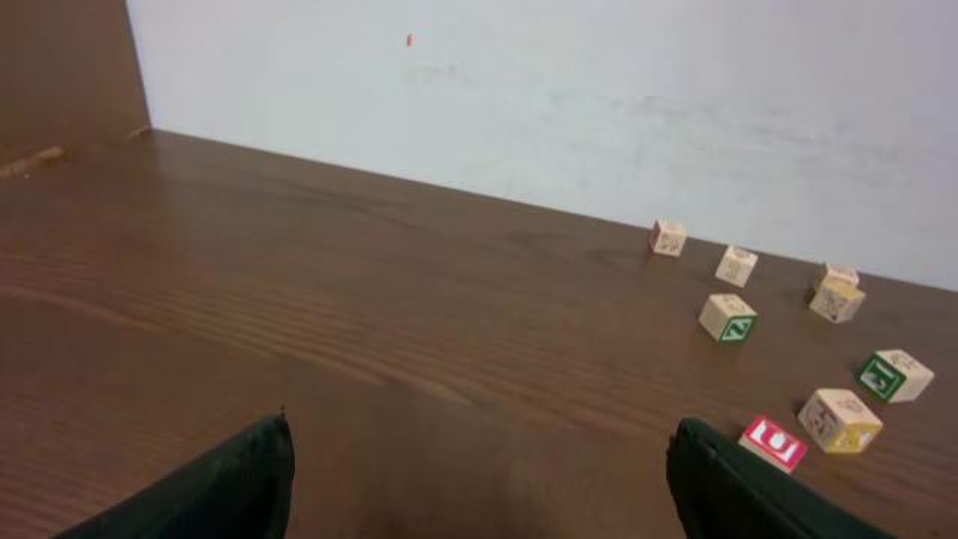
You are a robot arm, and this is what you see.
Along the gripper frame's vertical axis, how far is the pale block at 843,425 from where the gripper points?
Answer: Shift 15.9 cm down.
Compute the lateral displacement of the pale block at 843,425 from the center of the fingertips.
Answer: About 23.7 cm right, I think.
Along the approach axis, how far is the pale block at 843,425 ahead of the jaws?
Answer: The pale block at 843,425: 16.9 cm.
